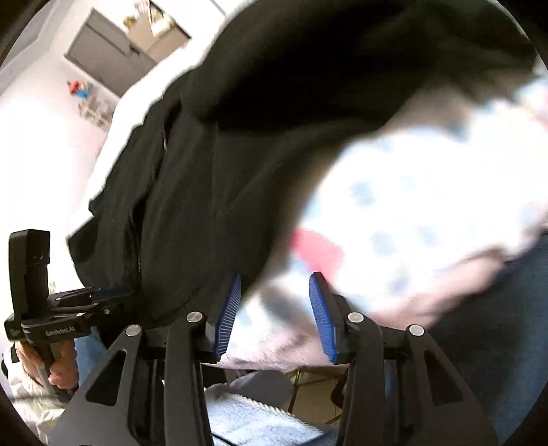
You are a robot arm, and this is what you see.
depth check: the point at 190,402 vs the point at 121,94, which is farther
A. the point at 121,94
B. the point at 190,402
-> A
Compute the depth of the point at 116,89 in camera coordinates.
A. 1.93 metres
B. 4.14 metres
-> A
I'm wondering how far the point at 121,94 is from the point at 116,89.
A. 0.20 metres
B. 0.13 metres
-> B
